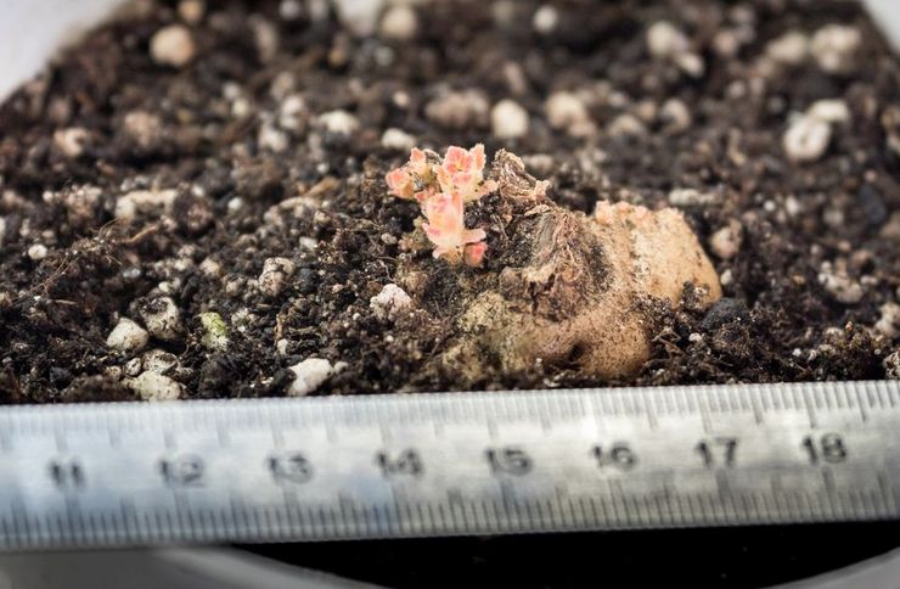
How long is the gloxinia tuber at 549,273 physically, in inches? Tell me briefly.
Roughly 1.3 inches at its longest.
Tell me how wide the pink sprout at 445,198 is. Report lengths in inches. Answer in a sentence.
I'd estimate 0.4 inches.
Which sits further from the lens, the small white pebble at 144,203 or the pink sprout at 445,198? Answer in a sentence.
The small white pebble is deeper.
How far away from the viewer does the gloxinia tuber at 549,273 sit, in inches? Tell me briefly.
Depth: 5.8 inches.
